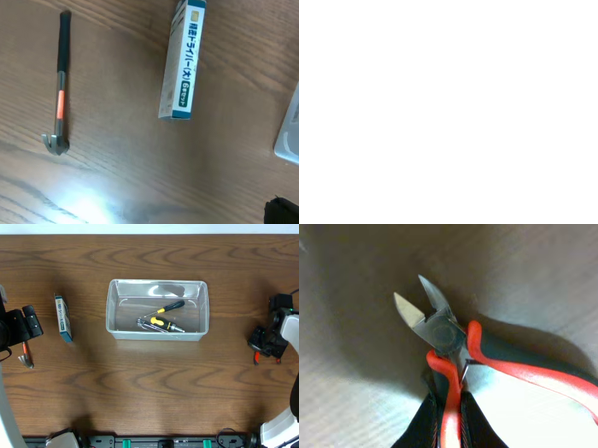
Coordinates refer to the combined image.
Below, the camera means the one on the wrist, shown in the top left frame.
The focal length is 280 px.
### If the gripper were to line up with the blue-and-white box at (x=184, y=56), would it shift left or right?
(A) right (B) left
(A)

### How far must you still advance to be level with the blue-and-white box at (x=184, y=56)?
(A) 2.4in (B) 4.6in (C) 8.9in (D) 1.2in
(C)

